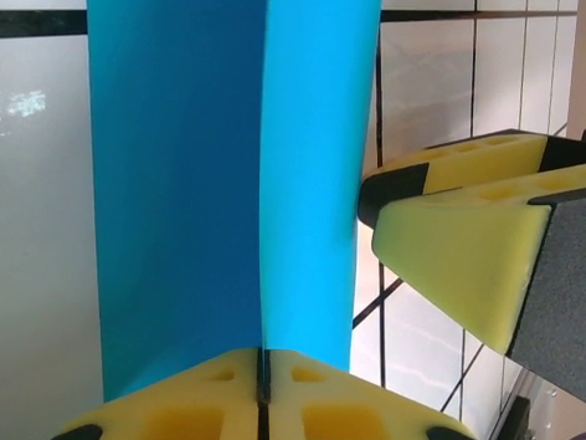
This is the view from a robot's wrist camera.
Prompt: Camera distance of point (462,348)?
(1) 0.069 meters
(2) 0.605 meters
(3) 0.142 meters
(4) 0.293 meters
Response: 4

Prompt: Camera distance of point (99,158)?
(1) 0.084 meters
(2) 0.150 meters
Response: 1

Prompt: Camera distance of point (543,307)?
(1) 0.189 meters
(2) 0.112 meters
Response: 2

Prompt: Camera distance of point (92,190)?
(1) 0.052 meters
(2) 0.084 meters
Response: 2

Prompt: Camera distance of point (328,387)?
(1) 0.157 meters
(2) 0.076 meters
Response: 2

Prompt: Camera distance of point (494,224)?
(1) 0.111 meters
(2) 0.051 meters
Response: 1

